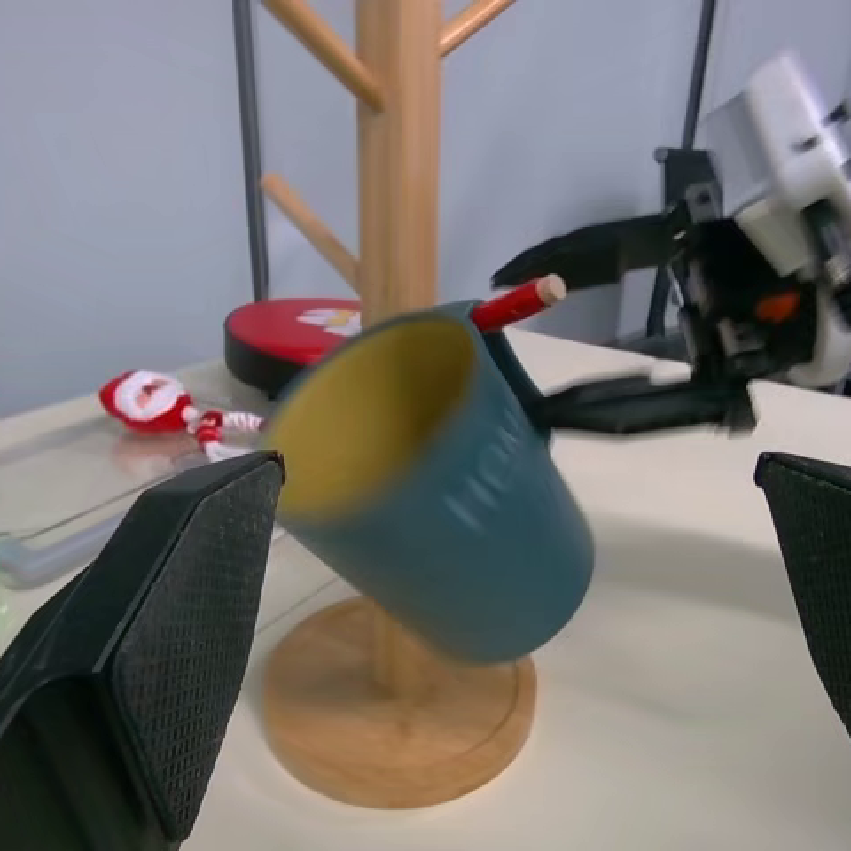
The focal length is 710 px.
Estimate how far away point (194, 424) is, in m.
0.552
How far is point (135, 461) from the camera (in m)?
0.519
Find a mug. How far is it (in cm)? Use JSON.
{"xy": [426, 488], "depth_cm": 19.0}
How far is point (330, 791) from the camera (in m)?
0.271
